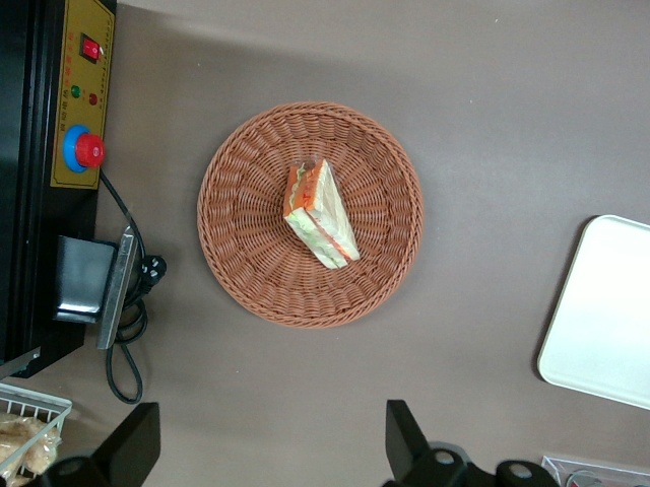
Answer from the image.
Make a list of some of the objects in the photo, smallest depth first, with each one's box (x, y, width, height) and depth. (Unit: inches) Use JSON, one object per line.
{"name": "black machine", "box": [0, 0, 117, 377], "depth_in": 16.1}
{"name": "wrapped sandwich", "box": [283, 158, 77, 111], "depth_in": 16.8}
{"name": "round wicker basket", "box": [198, 102, 226, 226], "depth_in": 21.7}
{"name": "white wire basket", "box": [0, 382, 72, 90], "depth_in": 22.4}
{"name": "white tray", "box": [538, 215, 112, 194], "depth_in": 23.2}

